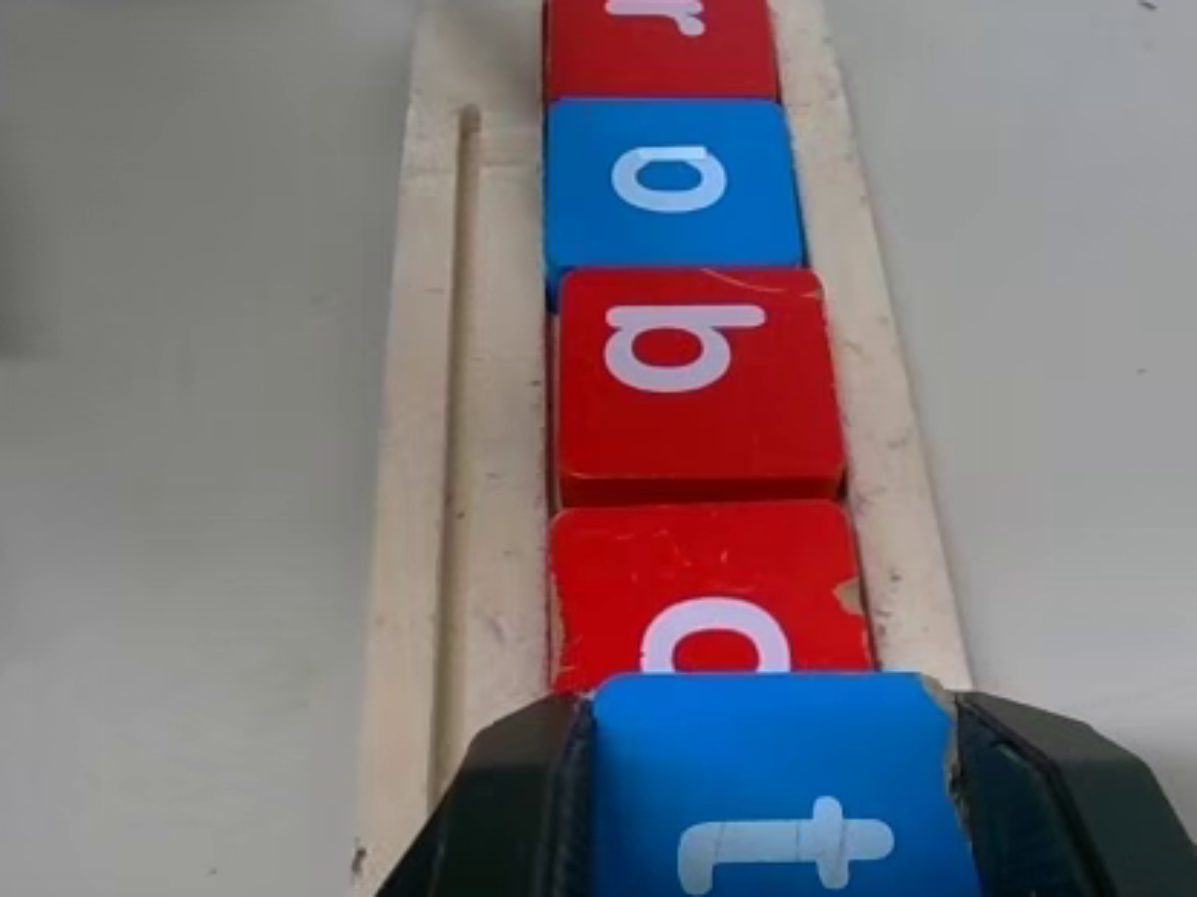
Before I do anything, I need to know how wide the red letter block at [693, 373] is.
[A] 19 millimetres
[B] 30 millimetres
[B]
